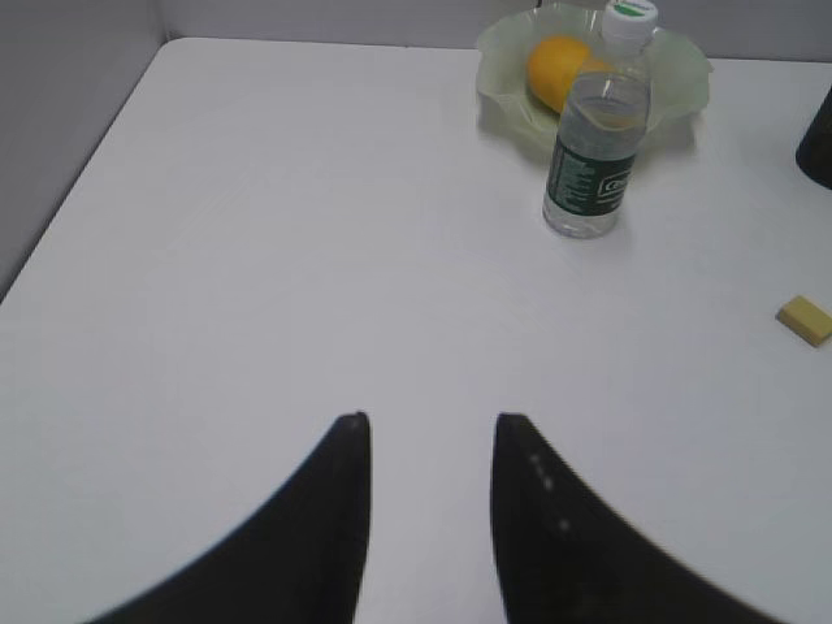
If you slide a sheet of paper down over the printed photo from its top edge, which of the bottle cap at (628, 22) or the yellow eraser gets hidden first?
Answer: the bottle cap
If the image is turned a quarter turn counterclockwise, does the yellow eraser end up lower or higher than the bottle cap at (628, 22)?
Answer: higher
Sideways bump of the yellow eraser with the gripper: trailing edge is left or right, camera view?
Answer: left
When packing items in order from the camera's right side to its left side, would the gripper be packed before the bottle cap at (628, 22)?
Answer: no
